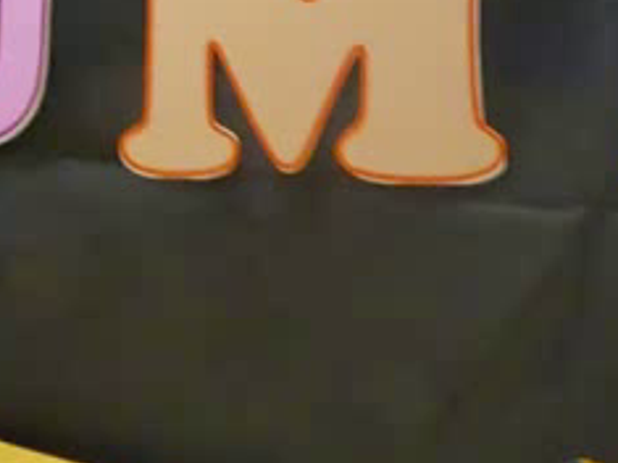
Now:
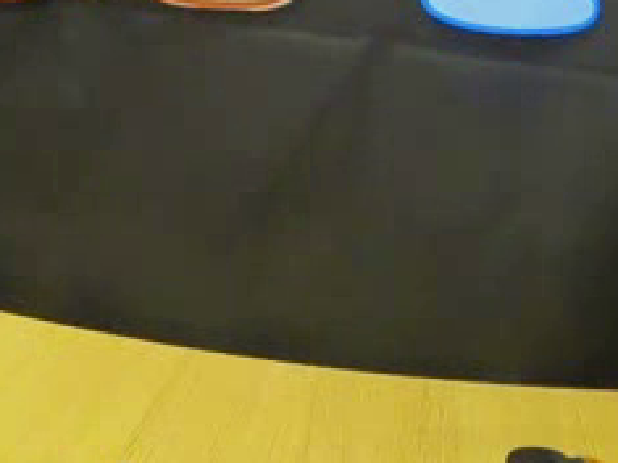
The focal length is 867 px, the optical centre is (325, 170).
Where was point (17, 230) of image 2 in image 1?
[216, 415]
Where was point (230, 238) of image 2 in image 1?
[448, 422]
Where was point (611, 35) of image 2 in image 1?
out of view
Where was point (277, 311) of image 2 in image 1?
out of view
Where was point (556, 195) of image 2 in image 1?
out of view
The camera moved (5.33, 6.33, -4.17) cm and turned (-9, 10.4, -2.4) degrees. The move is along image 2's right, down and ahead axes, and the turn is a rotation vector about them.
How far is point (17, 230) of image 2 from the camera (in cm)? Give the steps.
Same point in image 1: (216, 415)
Lens distortion: too large to triangulate
Depth by eye ≈ 82.3 cm
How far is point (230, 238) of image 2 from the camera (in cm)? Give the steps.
Same point in image 1: (448, 422)
Lens distortion: too large to triangulate
Depth by eye ≈ 80.3 cm
